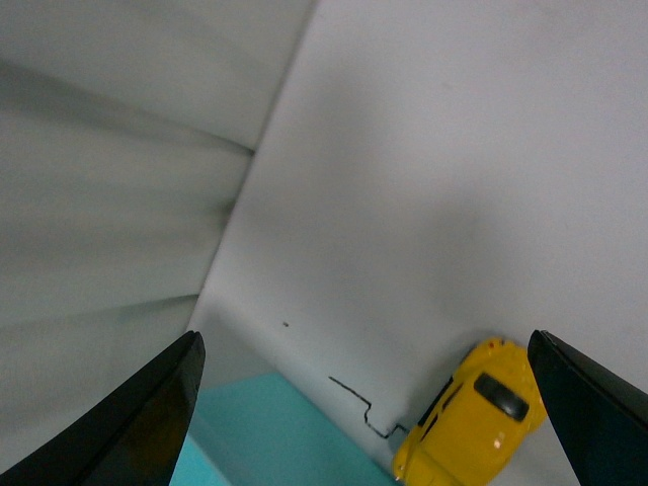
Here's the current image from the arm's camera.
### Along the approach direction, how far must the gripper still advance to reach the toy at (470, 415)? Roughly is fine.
5 cm more.

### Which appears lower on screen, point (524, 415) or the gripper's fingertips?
Point (524, 415) is lower in the picture.

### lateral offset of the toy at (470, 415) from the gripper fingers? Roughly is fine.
I'd say 6 cm right.

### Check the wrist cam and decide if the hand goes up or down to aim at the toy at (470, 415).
The gripper should go down.

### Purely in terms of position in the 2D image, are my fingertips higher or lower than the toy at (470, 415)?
The fingertips are higher in the 2D image.

